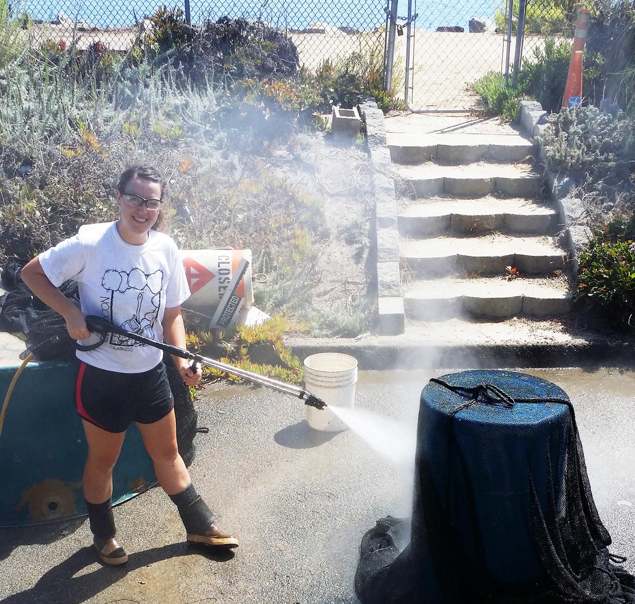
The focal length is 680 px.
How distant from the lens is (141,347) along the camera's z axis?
3.18 m

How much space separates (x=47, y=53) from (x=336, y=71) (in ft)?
13.9

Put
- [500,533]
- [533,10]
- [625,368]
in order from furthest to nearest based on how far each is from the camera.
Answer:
[533,10] > [625,368] > [500,533]

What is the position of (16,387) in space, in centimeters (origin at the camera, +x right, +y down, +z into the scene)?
(-160, 46, 362)

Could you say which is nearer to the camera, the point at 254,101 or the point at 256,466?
the point at 256,466

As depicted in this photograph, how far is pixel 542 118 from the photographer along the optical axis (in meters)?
8.94

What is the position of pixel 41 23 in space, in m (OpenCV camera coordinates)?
(-4.55, -4.61, 11.20)

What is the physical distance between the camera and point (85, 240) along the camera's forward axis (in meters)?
3.03

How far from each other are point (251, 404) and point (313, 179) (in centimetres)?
379

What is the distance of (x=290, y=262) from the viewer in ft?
22.7

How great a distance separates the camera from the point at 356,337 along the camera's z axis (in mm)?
6148

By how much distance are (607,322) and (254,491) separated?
380 cm

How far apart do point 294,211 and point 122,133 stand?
94.9 inches

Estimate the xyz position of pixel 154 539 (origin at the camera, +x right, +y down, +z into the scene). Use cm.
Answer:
(-89, 129, 369)

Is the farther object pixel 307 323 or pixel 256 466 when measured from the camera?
pixel 307 323

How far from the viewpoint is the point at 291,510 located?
3975 millimetres

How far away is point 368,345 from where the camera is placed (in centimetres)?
591

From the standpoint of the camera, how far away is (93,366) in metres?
3.14

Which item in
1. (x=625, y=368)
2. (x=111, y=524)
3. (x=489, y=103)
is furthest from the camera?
(x=489, y=103)

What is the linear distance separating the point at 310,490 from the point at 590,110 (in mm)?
6448

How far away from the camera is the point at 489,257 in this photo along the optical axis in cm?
706

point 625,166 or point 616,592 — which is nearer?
point 616,592

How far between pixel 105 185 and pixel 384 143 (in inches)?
138
